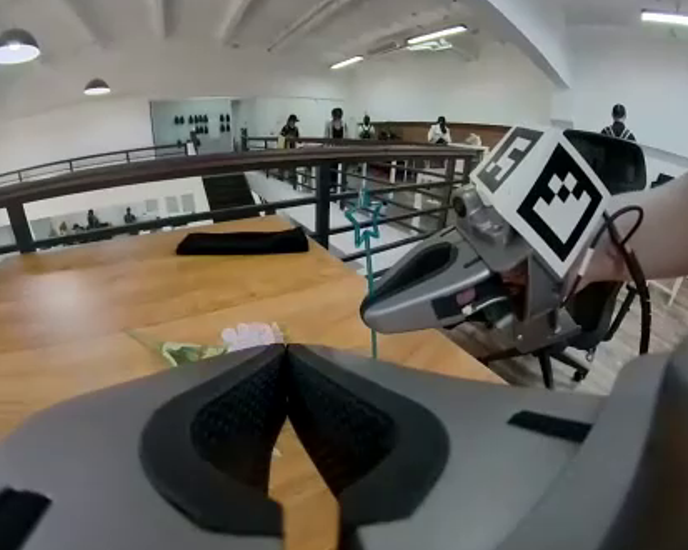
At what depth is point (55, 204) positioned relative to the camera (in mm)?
3211

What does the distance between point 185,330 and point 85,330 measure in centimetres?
19.8

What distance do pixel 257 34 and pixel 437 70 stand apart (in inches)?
160.04

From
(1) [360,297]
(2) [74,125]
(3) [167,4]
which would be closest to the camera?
(1) [360,297]

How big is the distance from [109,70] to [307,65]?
16.006 ft

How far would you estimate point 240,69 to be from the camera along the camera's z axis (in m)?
4.31

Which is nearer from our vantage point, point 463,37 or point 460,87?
point 463,37

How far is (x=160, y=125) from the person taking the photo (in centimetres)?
414.7

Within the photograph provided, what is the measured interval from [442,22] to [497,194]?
564.2 centimetres

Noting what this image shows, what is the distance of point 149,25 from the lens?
2.31m

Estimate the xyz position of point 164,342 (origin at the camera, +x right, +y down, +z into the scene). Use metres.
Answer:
(-0.283, 0.124, 0.345)

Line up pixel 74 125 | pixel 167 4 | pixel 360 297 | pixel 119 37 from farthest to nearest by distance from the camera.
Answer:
pixel 74 125 > pixel 119 37 > pixel 167 4 > pixel 360 297

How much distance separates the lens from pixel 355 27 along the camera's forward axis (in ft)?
11.75

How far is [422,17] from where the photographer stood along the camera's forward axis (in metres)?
3.10

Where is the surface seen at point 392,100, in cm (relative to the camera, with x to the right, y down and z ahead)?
(136.5, -413.9, 526.9)

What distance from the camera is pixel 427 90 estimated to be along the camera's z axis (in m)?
4.66

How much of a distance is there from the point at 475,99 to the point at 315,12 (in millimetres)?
3536

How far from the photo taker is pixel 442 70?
4.24 meters

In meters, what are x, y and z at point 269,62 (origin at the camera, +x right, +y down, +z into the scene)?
(-1.635, -5.185, 4.573)

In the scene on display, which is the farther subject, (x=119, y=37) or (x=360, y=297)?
(x=119, y=37)

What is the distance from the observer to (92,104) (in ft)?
9.35

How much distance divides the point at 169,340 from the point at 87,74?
6.58 metres

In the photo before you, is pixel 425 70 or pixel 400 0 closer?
pixel 400 0
